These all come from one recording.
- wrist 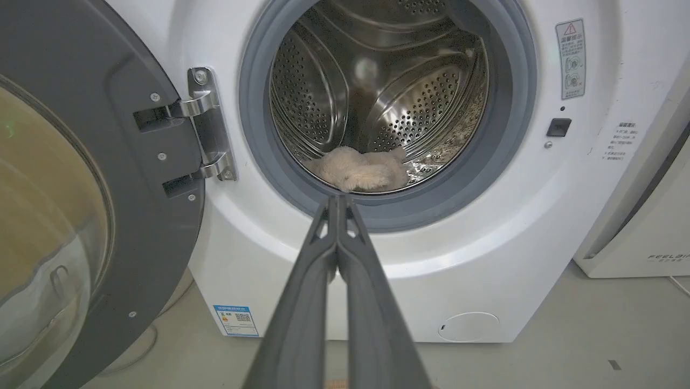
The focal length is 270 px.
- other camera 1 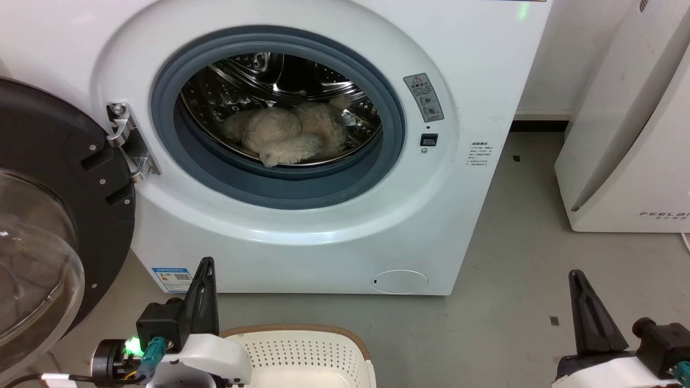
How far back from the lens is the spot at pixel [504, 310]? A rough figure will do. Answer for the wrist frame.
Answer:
0.47 m.
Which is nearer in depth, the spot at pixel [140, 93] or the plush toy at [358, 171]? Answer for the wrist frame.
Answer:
The spot at pixel [140, 93].
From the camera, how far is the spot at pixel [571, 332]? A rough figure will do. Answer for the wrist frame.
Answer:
0.57 m.
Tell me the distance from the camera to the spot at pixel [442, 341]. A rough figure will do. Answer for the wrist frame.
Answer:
0.56 m.
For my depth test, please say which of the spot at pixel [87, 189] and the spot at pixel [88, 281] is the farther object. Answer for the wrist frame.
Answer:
The spot at pixel [87, 189].
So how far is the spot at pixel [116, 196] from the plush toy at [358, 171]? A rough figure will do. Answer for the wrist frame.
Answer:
0.31 m.
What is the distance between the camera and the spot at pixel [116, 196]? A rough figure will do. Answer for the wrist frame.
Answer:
0.25 m.
